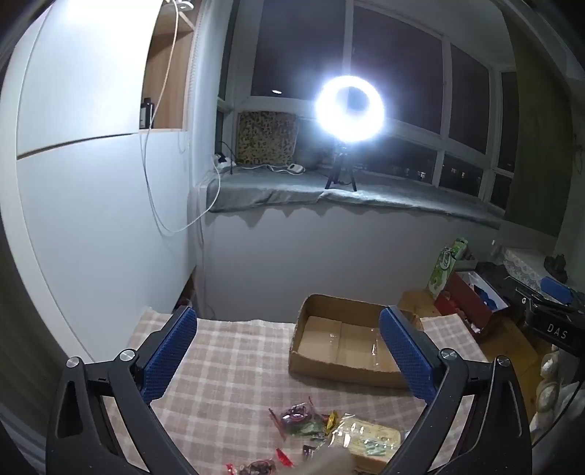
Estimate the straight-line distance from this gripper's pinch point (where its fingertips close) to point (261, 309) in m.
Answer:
0.883

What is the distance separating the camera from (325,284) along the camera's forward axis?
92.3 cm

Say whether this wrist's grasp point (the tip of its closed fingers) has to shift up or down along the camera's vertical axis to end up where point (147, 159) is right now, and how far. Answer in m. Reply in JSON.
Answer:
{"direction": "up", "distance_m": 0.226}

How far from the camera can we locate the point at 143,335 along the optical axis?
36.9 centimetres

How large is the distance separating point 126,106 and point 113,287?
0.348 m

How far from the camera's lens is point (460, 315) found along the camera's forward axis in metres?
0.695

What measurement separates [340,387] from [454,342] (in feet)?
1.065

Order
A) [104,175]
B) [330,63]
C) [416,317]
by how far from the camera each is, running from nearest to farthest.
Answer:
1. [104,175]
2. [416,317]
3. [330,63]

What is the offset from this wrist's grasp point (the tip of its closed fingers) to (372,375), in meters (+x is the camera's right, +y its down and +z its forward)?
(0.137, 0.180, 0.173)

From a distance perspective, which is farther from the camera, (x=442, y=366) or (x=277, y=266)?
(x=277, y=266)

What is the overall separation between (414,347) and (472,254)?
1.178 m

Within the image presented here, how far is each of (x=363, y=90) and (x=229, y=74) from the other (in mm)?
881

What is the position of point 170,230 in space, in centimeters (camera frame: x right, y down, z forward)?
(-34.1, -3.7, 59.1)

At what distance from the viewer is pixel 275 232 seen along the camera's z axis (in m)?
0.814

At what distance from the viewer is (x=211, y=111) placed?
2.573 ft

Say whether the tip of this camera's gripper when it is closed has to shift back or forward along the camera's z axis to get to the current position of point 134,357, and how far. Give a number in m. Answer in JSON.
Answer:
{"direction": "back", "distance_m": 0.069}

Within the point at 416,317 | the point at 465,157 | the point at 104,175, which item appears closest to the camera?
the point at 104,175

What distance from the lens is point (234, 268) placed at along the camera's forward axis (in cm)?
87.2

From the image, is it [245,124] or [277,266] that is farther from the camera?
[245,124]

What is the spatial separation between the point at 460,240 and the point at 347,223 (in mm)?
599

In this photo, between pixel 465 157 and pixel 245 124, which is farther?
pixel 465 157

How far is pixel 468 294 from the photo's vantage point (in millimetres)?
701

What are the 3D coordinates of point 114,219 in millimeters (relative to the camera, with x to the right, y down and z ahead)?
(-319, -44, 323)

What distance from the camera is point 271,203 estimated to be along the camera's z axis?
764 millimetres

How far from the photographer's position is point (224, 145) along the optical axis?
49.91 inches

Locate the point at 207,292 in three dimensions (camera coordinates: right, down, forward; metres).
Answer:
(-0.350, 0.216, 0.919)

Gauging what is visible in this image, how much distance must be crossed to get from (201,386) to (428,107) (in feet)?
6.513
